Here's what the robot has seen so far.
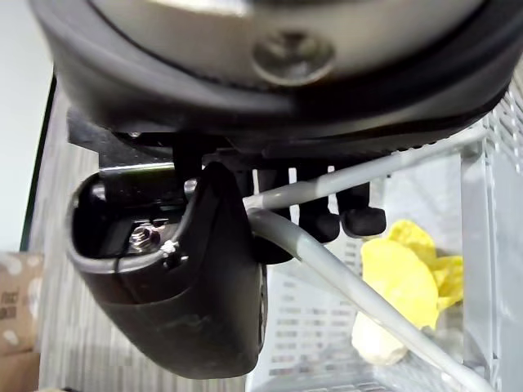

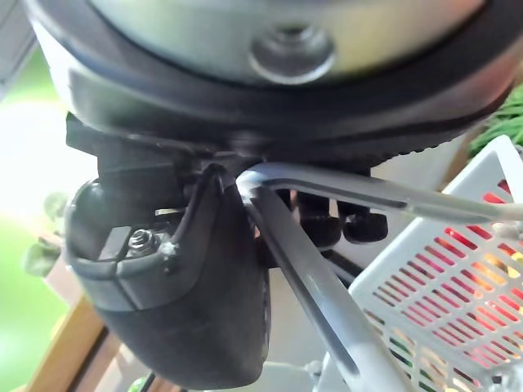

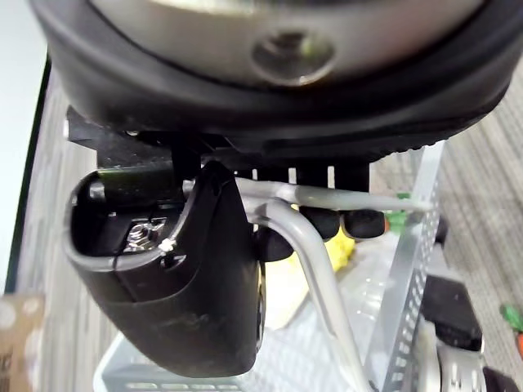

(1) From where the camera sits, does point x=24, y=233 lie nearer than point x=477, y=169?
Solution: No.
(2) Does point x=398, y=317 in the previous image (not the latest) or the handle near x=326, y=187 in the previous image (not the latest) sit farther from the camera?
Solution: Point x=398, y=317 in the previous image (not the latest).
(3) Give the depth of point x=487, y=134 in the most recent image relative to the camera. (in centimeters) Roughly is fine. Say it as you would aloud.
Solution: Fifty-three centimetres.
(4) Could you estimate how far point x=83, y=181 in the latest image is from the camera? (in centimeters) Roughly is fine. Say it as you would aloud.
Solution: Six centimetres.
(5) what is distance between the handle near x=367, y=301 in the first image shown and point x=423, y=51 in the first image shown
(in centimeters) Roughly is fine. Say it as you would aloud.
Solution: Ten centimetres.
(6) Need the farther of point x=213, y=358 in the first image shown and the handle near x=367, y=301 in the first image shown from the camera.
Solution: The handle near x=367, y=301 in the first image shown.
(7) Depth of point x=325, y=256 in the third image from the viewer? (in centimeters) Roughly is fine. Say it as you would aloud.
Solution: Nine centimetres.
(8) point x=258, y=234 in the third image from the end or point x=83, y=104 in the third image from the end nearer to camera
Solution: Point x=83, y=104 in the third image from the end.
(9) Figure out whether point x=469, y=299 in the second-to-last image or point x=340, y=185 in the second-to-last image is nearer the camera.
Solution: Point x=340, y=185 in the second-to-last image.
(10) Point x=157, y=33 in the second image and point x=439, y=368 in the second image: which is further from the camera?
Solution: Point x=439, y=368 in the second image.
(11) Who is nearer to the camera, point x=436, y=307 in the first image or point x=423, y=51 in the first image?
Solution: Point x=423, y=51 in the first image.
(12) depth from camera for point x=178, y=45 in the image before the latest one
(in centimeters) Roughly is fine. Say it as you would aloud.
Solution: Four centimetres.
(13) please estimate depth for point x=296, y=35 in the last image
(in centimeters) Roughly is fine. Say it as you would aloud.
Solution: Four centimetres.
